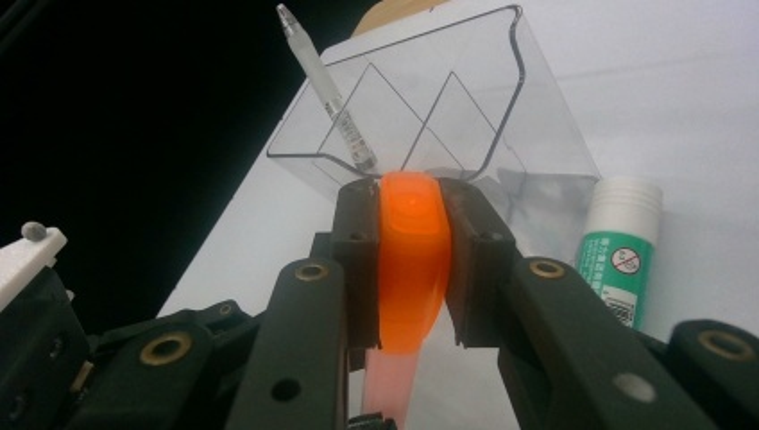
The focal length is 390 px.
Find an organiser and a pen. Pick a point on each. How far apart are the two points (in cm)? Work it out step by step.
Organiser: pixel (457, 108), depth ~ 17.3 cm
Pen: pixel (299, 40), depth ~ 20.4 cm
Gap in the image plane ~ 8.8 cm
Depth gap = 20.4 - 17.3 = 3.1 cm
Straight-line distance = sqrt(gap in the image plane**2 + depth gap**2) = sqrt(8.8**2 + 3.1**2) = 9.3 cm
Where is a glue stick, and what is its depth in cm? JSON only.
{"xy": [618, 246], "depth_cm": 14.3}
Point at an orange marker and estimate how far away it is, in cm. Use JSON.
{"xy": [414, 232], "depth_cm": 8.8}
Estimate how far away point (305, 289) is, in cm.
6.8
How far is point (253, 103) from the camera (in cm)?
113.1
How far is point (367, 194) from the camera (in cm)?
10.0
